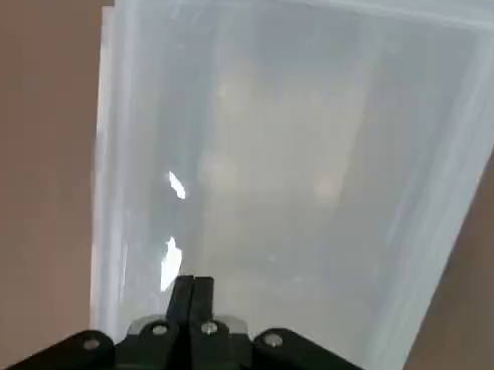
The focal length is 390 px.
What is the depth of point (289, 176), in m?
0.276
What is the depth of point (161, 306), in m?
0.280
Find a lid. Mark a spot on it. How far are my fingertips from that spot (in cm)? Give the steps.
Where the fingertips would meet: pixel (197, 293), depth ~ 15.6 cm
Lid: pixel (305, 105), depth ~ 25.9 cm
Ahead = object depth - fingertip depth = 25.9 - 15.6 = 10.3 cm
Right of the fingertips ~ 6.6 cm
Down from the fingertips ~ -8.9 cm
Distance = sqrt(ahead**2 + right**2 + down**2) = sqrt(10.3**2 + 6.6**2 + (-8.9)**2) = 15.1 cm
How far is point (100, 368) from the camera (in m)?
0.095
